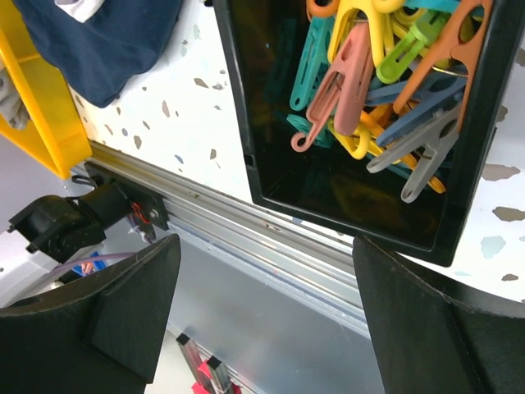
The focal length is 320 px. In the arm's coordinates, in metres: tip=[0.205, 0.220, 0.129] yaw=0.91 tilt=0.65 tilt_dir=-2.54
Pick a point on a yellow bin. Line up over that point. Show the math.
Yellow bin: pixel (53, 137)
Spot straight below the gripper: (369, 137)
Gap right in the image ≈ -0.427 m
Gap up in the image ≈ -0.111 m
Image right, in the arm's axes = (cos(yaw), sin(yaw)) = (cos(0.91), sin(0.91)) = (0.614, 0.790)
Image up, in the arm's axes = (-sin(yaw), cos(yaw)) = (-0.790, 0.614)
Move = gap right × image right + gap up × image up = -0.427 × (0.614, 0.790) + (-0.111) × (-0.790, 0.614) = (-0.174, -0.405) m
New position = tip + move = (0.205, 0.220) + (-0.174, -0.405) = (0.031, -0.185) m
Length of the move = √((-0.174)² + (-0.405)²) = 0.441 m
Already lined up (within 0.02 m)? 0.441 ≥ 0.02, so no
